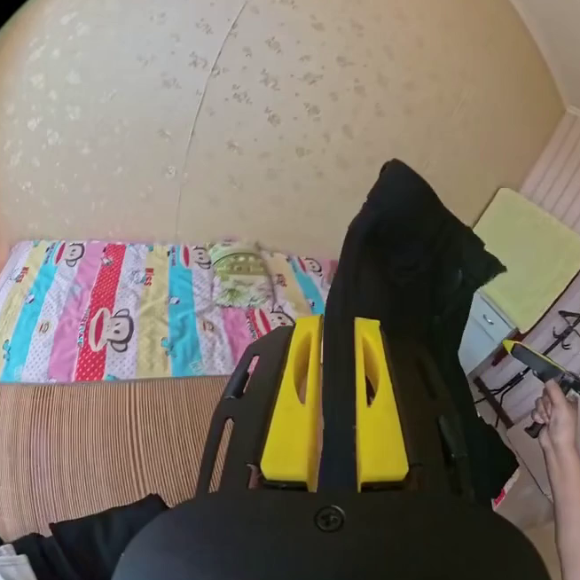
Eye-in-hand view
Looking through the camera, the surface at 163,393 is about 0.67 metres away.
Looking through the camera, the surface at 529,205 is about 1.35 metres away.
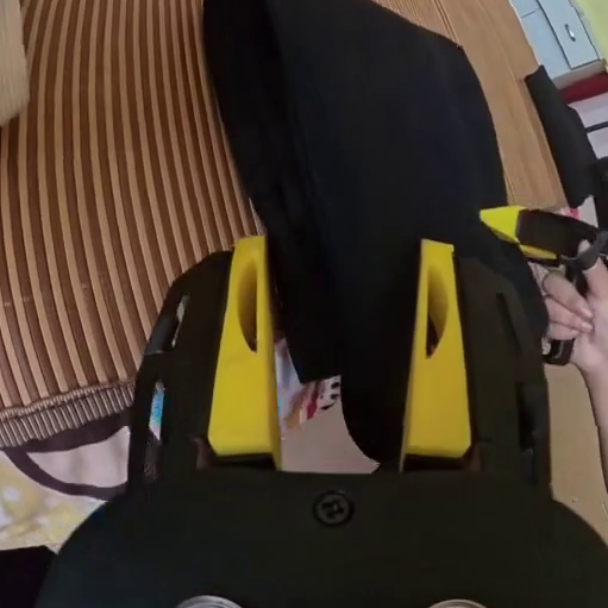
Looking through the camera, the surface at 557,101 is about 0.61 metres away.
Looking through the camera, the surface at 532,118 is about 0.58 metres away.
